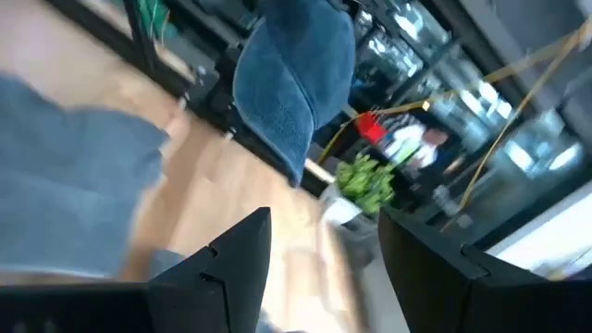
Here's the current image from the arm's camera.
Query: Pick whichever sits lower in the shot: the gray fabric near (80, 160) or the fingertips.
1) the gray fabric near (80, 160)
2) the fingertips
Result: 2
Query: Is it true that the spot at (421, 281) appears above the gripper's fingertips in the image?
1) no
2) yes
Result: 1
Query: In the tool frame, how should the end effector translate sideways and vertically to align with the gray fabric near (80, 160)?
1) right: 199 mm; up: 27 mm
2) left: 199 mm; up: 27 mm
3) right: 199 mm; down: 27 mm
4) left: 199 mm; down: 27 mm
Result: 4
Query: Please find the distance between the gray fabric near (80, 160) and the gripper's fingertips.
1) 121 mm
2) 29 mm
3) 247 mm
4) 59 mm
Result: 3
